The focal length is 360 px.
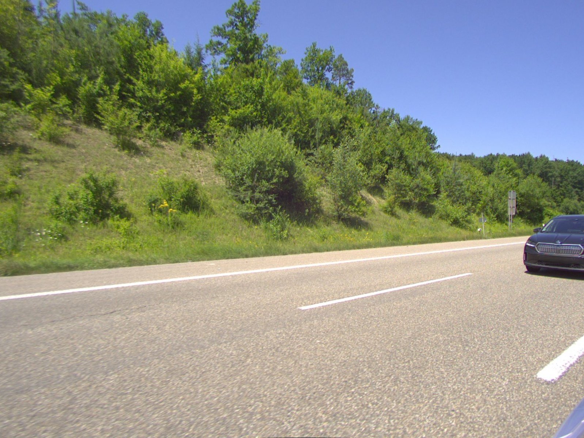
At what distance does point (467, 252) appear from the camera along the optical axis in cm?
1509

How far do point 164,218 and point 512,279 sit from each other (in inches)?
533

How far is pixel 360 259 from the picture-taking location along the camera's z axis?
1245 centimetres

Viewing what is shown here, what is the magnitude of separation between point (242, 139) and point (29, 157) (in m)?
10.1

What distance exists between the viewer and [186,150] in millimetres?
23536

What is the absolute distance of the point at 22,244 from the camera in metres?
12.5

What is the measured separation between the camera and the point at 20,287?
7433 mm

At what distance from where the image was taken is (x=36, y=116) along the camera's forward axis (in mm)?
19797

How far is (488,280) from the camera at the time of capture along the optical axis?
8321 mm

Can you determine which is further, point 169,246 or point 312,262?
point 169,246

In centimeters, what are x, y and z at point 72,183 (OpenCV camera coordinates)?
(-889, -138, 1504)

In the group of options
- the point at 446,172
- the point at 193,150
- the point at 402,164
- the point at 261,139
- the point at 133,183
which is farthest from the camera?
the point at 446,172

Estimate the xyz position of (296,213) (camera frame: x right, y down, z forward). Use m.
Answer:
(0.30, -0.34, 22.11)

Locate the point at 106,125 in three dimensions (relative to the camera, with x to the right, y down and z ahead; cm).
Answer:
(-1035, -500, 2056)

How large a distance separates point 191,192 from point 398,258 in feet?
33.9

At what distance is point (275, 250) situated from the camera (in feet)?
47.8

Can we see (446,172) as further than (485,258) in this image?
Yes

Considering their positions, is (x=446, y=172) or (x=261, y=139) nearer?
(x=261, y=139)

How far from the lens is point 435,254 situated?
14.2 m

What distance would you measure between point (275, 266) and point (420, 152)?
28.9 metres

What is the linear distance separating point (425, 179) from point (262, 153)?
17713 mm

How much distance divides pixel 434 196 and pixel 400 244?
617 inches

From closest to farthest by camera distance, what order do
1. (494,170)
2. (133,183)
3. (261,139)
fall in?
(133,183) < (261,139) < (494,170)
